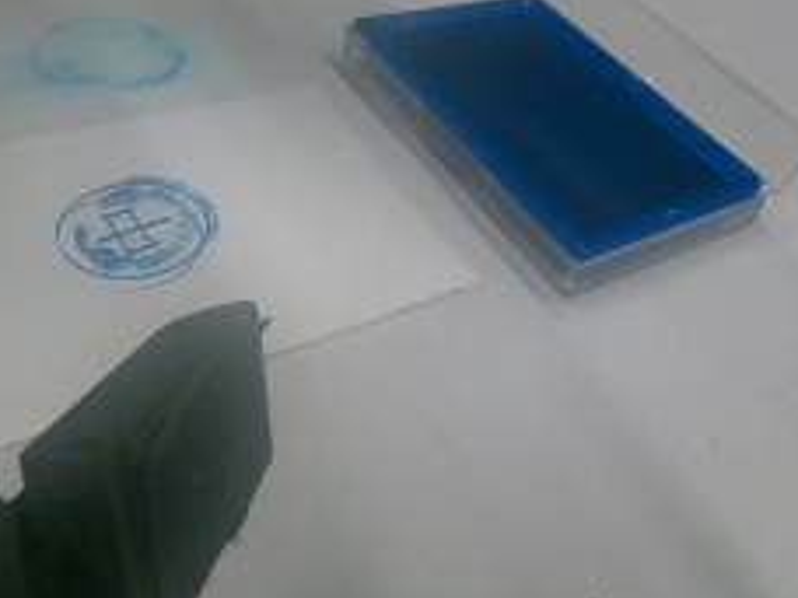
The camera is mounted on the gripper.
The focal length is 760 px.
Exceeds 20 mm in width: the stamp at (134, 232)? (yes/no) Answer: Yes
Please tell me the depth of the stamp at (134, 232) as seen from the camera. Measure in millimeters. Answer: 207 mm
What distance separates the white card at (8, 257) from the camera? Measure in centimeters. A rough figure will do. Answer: 19 cm
